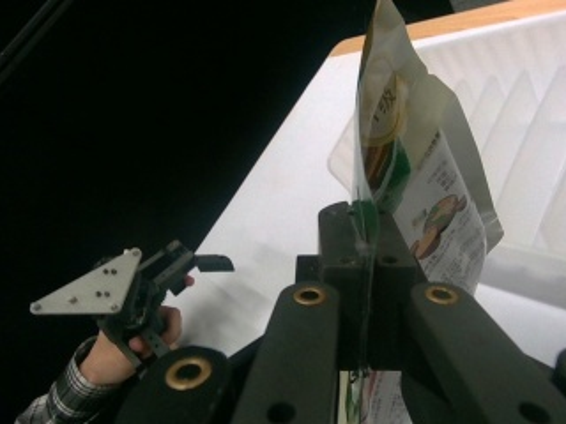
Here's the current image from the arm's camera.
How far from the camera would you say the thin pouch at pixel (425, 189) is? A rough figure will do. Somewhere near 114 mm.
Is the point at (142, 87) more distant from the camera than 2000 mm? nope
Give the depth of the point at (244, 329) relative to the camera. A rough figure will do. The point at (244, 329) sits about 428 mm away.
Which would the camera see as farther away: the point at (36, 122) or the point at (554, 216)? The point at (36, 122) is further.
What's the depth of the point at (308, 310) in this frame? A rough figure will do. Close to 67 mm.
